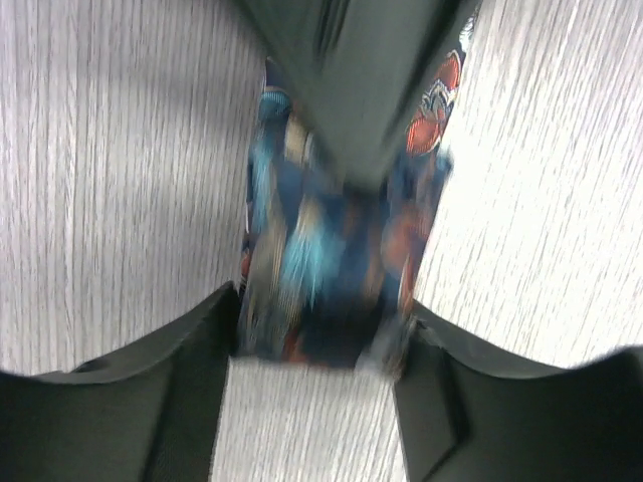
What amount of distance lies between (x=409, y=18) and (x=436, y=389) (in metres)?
0.076

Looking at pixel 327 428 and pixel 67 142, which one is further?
pixel 327 428

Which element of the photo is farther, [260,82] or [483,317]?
[483,317]

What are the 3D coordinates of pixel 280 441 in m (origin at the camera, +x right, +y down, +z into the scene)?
(-0.018, 0.088, 0.174)

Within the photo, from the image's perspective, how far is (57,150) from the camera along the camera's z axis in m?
0.141

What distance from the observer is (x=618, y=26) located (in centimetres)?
14.0

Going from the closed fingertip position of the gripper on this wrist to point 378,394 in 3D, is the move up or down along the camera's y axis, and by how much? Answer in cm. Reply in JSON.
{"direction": "down", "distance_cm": 4.7}

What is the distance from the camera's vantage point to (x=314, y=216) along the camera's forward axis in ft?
0.331

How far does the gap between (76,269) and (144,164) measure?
0.050 meters

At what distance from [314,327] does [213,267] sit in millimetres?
65

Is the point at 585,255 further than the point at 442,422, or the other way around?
the point at 585,255

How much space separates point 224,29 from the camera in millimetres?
134

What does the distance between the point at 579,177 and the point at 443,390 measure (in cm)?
11.9

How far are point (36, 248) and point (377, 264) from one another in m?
0.132

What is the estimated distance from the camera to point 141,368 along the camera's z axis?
71 mm

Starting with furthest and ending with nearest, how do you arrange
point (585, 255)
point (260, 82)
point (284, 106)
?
point (585, 255), point (260, 82), point (284, 106)

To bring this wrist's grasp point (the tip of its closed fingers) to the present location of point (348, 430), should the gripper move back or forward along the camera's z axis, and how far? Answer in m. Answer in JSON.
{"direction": "forward", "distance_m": 0.025}

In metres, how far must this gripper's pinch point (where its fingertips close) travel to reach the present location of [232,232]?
0.038

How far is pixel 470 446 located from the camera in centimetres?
6.8

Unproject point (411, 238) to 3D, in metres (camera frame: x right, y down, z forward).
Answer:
(0.023, -0.001, 0.104)

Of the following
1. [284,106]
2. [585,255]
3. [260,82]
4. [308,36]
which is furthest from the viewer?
[585,255]

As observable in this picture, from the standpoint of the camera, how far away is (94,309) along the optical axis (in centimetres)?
15.6

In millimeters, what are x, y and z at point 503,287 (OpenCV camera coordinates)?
(75, 18, 162)

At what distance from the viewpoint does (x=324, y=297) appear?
0.103m

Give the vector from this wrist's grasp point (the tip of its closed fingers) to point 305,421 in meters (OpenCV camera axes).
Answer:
(-0.004, 0.060, 0.023)

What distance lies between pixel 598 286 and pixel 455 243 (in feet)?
0.217

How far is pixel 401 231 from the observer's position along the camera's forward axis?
0.103 metres
